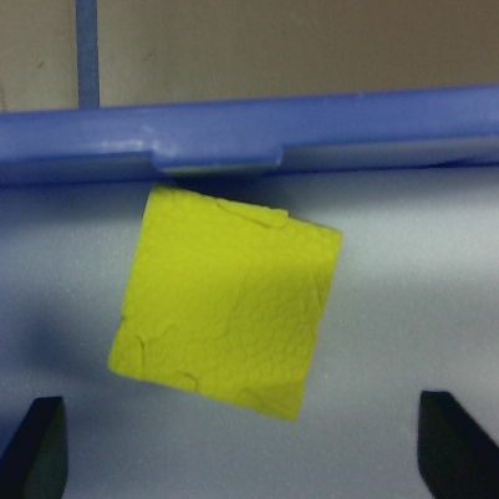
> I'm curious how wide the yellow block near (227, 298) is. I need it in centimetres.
5.9 centimetres
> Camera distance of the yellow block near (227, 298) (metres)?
0.175 metres
